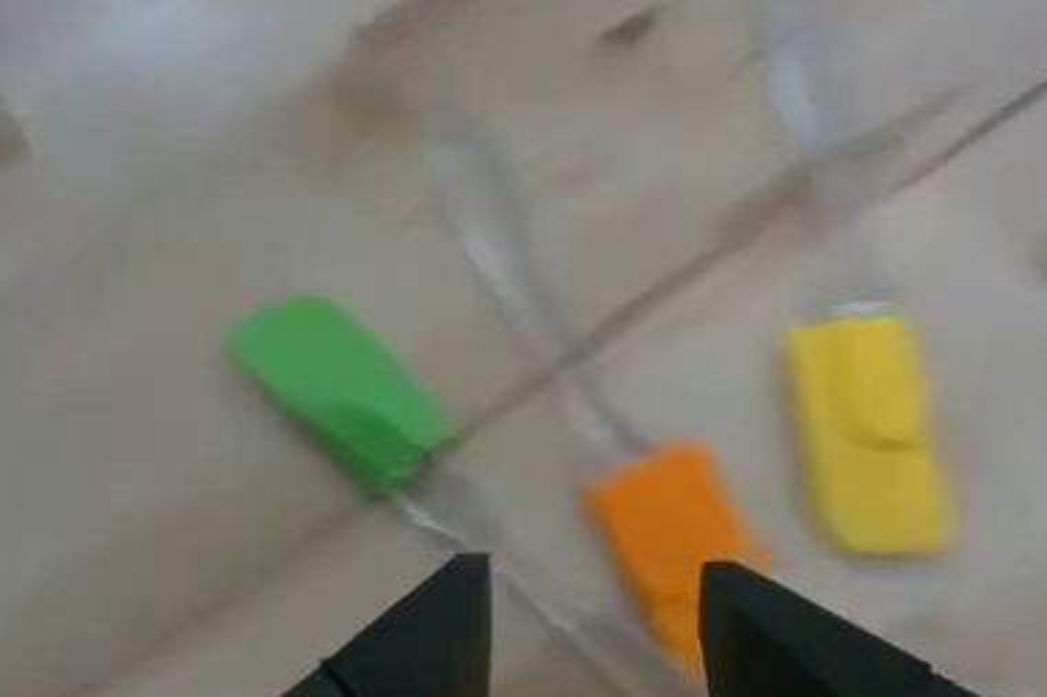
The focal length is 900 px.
Input: Measured from the camera's view, what's the offset of the orange spatula near (673, 546) from the green spatula near (340, 392) in left/right, up/down and forward/back? In millimeters, please. Use signs: + is right and up and forward. Format: JSON
Output: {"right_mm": 93, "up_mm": -43, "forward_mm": -13}
Input: The green spatula near (340, 392) doesn't move. Which way, right or left, does the yellow spatula near (869, 431) need to travel in the image to reach it? Format: JSON
Output: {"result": "left"}
Input: If the fingers spread to 77 millimeters, is the green spatula near (340, 392) narrow enough for them? Format: JSON
Output: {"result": true}
Input: If someone slid the orange spatula near (673, 546) over to the yellow spatula near (869, 431), would it travel up or down in the frame? Format: JSON
Output: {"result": "up"}
